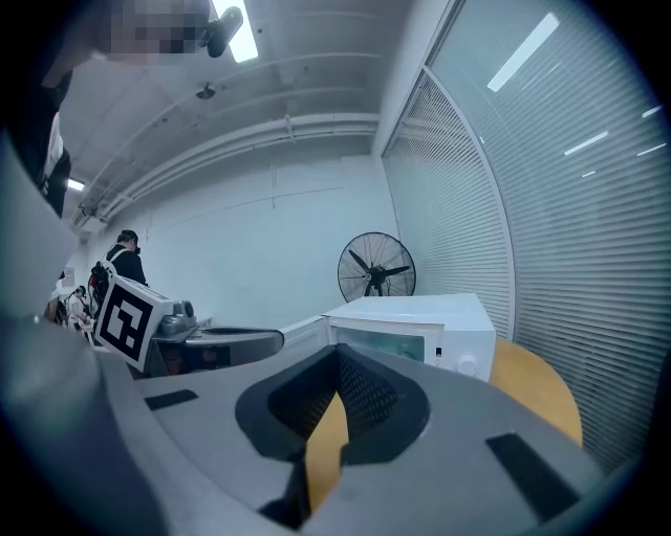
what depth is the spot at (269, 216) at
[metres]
1.700 metres
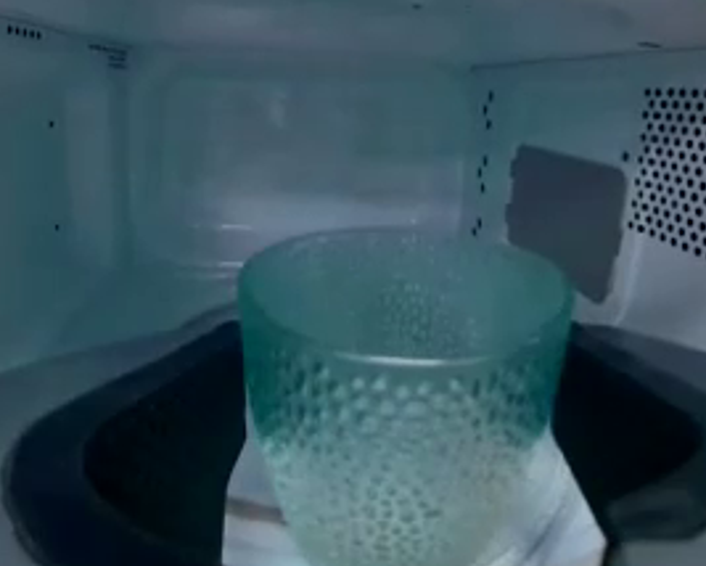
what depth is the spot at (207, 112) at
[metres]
0.288 metres
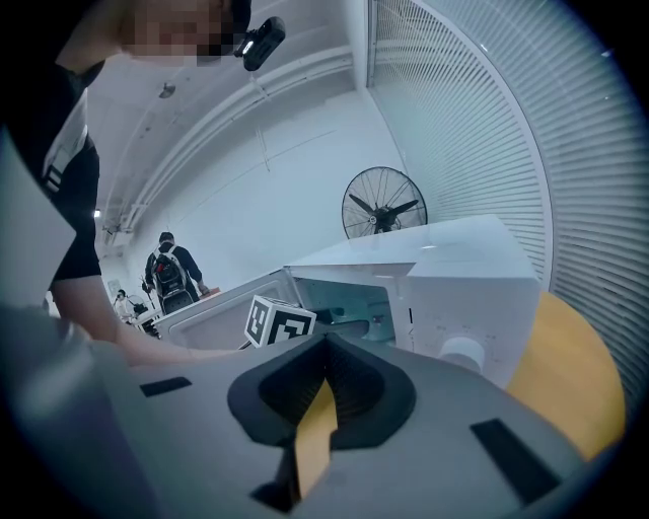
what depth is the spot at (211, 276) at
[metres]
2.017 metres
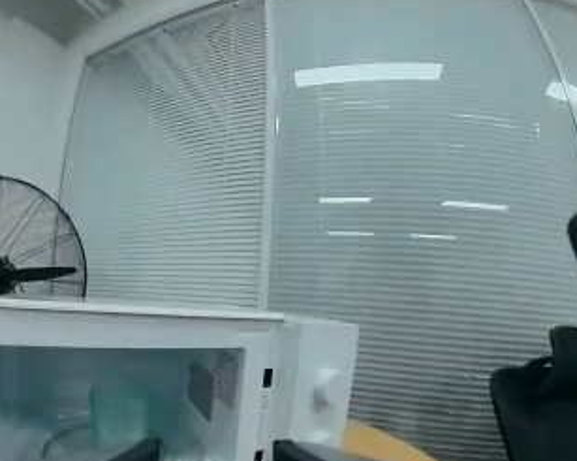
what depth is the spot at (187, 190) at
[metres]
0.998 metres
